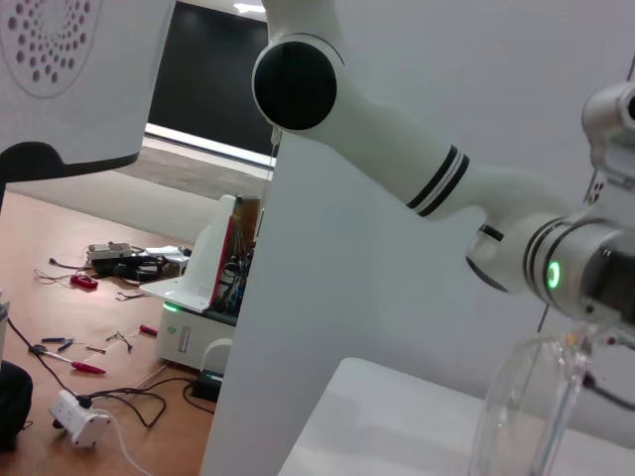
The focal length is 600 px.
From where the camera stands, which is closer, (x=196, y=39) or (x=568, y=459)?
(x=568, y=459)

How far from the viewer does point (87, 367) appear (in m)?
1.991

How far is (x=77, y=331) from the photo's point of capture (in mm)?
2222

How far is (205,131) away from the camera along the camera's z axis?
426.7cm

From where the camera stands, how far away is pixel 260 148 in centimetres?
418.0

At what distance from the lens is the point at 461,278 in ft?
2.446

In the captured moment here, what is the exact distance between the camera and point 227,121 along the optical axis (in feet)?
13.825

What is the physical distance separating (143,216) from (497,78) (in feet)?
10.983

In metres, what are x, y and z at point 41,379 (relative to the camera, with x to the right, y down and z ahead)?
(-0.865, 0.427, 1.856)

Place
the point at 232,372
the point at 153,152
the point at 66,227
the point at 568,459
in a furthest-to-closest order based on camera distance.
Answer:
the point at 153,152 > the point at 66,227 > the point at 232,372 > the point at 568,459

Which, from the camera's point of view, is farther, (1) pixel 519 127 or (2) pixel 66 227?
(2) pixel 66 227

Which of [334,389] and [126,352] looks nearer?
[334,389]

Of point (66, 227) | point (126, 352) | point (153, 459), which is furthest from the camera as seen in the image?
point (66, 227)

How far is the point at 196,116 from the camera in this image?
167.93 inches

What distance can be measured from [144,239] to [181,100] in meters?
1.242

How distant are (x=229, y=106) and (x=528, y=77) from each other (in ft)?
12.103

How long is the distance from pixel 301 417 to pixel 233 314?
1.273 meters

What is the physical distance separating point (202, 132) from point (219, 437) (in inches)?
142.53

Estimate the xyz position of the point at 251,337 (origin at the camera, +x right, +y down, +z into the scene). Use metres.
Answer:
(-0.102, 0.137, 0.841)

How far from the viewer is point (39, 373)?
74.13 inches

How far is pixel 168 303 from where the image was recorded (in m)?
2.091

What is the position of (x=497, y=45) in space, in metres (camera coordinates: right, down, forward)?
(0.199, -0.224, 0.695)

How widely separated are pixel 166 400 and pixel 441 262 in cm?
141.9
